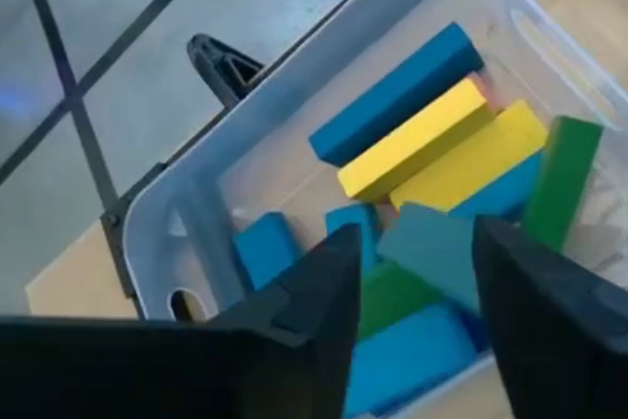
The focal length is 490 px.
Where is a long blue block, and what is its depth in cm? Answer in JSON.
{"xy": [265, 242], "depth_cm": 26.1}
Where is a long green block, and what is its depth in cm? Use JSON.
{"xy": [571, 142], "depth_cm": 17.6}
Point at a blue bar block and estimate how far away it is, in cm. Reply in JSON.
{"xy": [500, 198], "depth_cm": 20.1}
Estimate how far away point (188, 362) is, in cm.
3.5
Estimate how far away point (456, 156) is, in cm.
22.2
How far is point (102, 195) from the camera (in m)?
1.63
